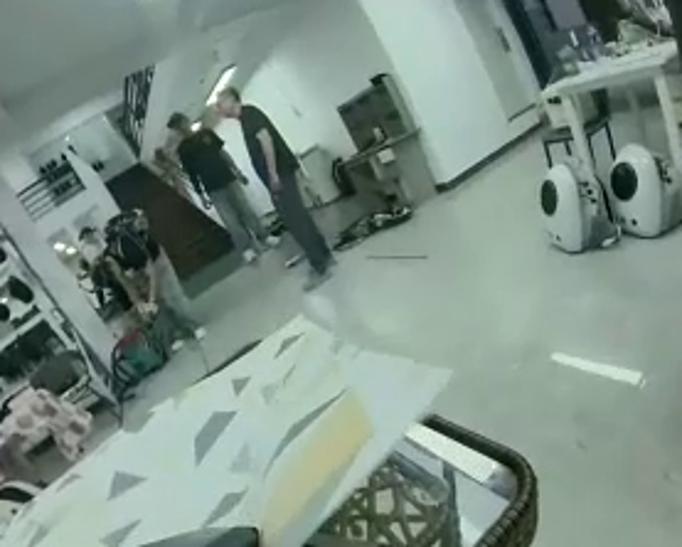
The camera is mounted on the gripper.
Depth check: which is nearer the camera, the surface at x=397, y=173 or the tabletop located at x=498, y=506?
tabletop located at x=498, y=506
If I'm looking through this camera, how far away is the surface at x=390, y=87? Answer in cm. Round it.
375
distance camera the surface at x=454, y=434
Answer in cm. Round it.
32
I'd like the distance from the camera to the surface at x=267, y=351. Answer in cm. Round it.
68
